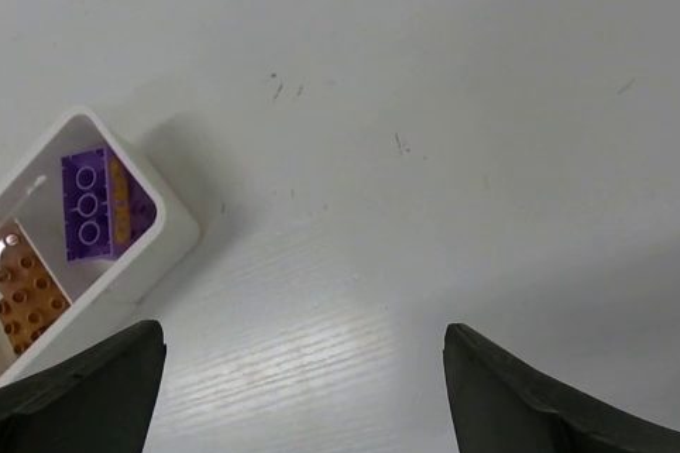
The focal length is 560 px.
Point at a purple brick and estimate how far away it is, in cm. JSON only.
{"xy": [102, 191], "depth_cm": 31.4}
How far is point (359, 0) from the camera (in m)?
0.337
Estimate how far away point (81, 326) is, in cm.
31.9
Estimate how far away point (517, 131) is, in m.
0.305
